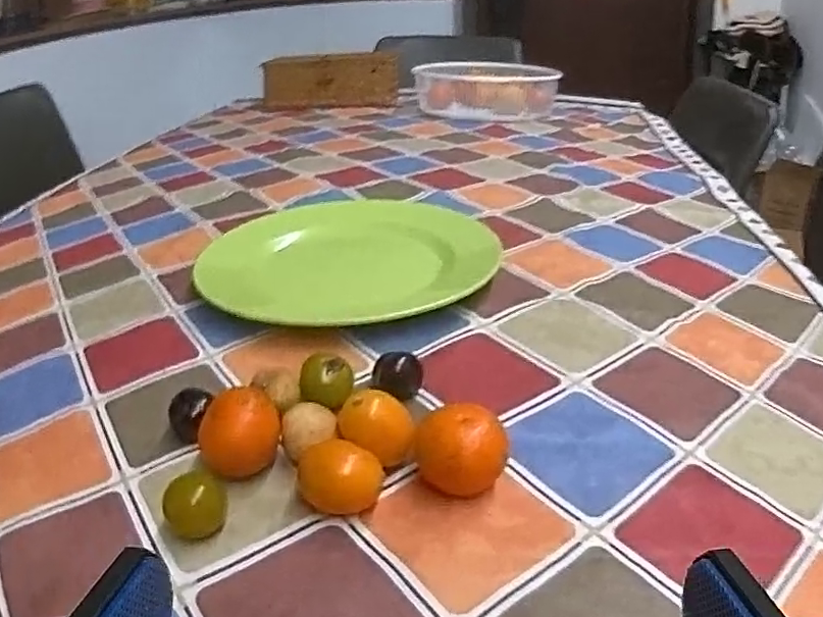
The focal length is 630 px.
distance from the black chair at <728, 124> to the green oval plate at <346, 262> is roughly 61.3 cm
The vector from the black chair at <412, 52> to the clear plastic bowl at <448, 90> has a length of 51.8 cm.
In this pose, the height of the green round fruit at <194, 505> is 2.3 cm.
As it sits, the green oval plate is 1.8 cm tall.
